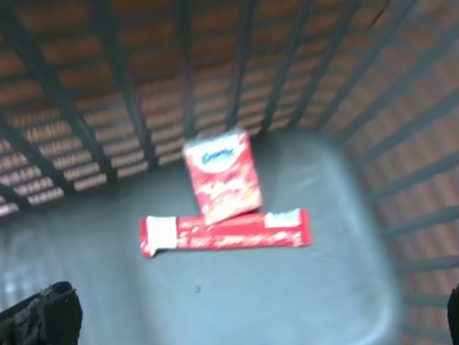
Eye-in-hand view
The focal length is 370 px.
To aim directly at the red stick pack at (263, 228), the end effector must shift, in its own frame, down.
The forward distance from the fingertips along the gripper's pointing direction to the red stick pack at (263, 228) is 21.6 centimetres.
